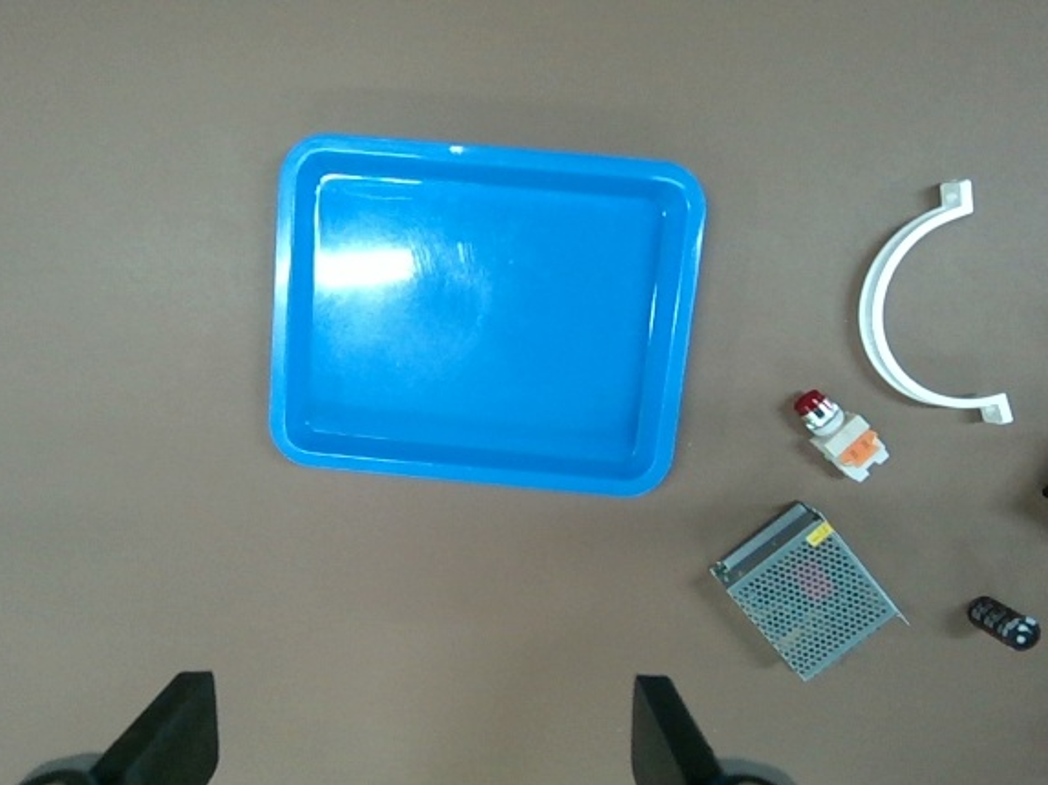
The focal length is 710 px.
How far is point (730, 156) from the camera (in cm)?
56.6
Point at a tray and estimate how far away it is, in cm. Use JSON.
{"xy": [481, 321], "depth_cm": 59.4}
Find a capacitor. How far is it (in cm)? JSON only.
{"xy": [988, 613], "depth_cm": 59.9}
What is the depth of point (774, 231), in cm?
57.5
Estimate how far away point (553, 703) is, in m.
0.653
